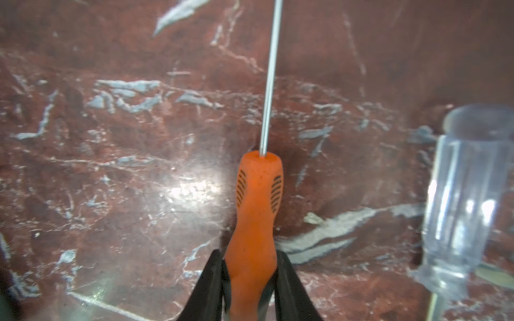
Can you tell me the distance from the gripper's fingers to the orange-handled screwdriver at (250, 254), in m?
Distance from the claw tips to the orange-handled screwdriver at (250, 254) is estimated at 0.028 meters.

